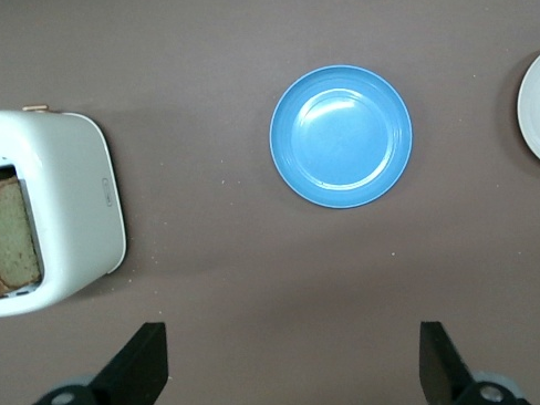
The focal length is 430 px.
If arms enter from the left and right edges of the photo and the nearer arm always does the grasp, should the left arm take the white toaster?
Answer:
Yes
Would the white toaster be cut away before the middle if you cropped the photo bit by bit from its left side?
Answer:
Yes
